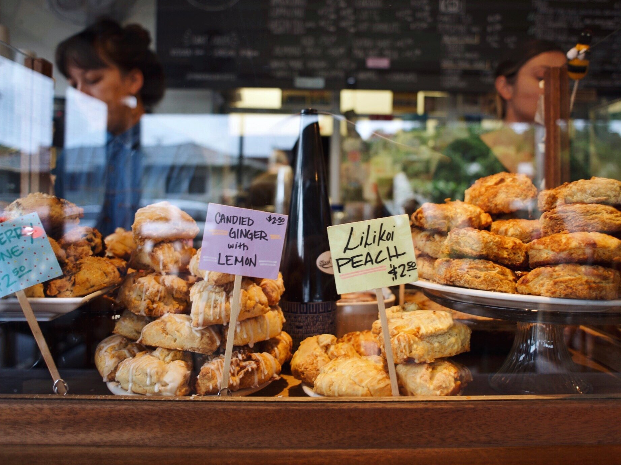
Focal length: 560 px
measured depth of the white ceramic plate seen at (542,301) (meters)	0.54
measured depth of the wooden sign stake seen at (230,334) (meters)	0.54
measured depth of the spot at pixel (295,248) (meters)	0.75
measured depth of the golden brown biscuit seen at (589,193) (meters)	0.59
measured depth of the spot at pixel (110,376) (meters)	0.57
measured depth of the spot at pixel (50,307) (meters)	0.57
